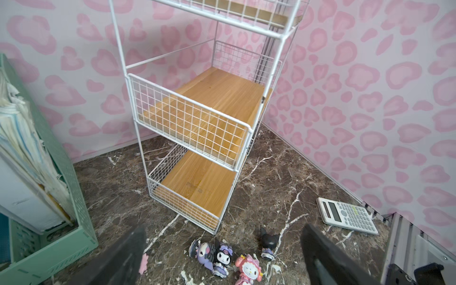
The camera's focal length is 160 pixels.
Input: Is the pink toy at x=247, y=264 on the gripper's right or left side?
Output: Right
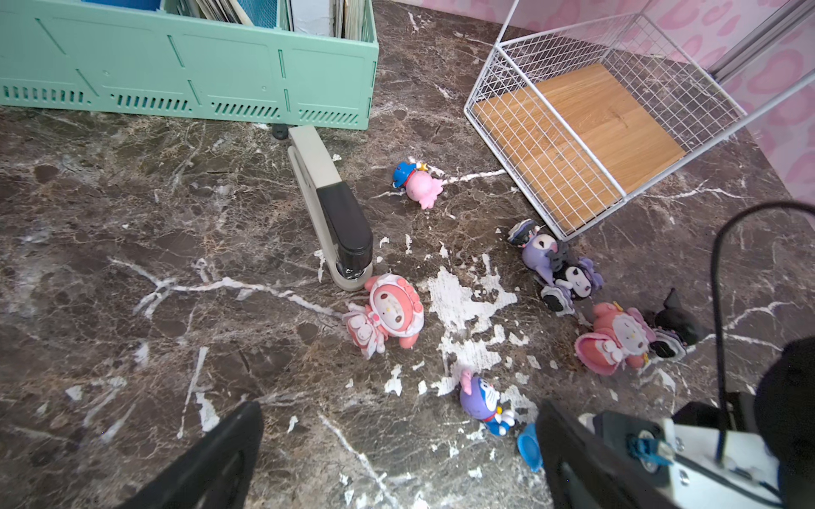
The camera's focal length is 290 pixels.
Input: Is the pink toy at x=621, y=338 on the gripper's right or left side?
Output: Right
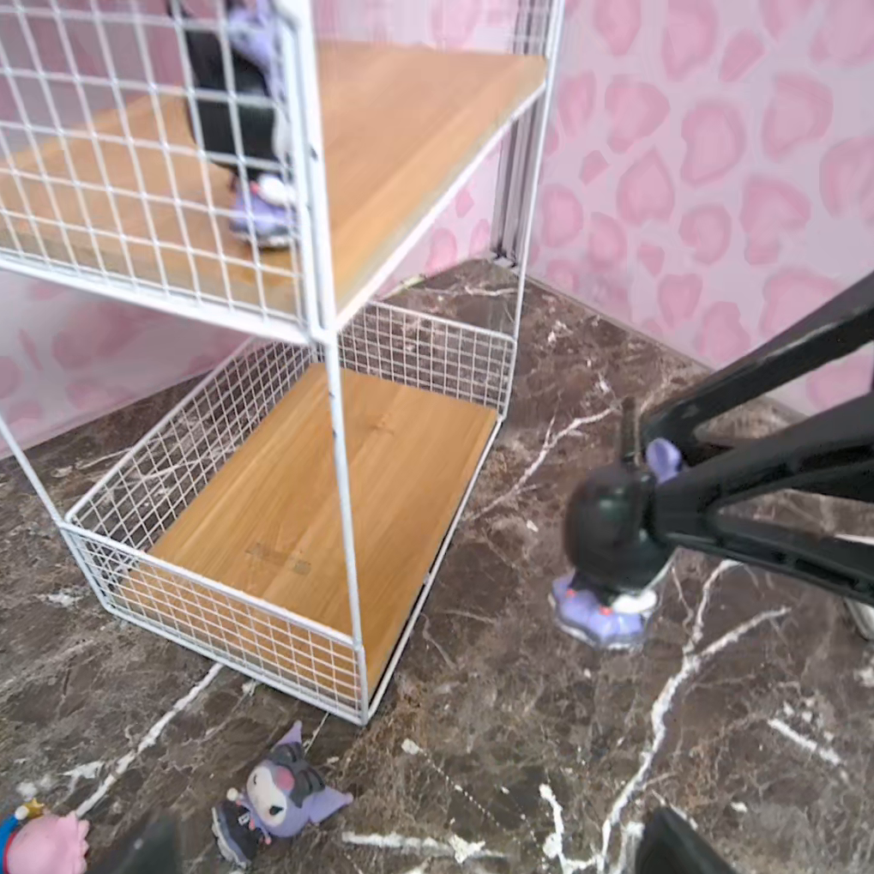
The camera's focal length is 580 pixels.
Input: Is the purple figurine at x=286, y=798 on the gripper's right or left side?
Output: Left
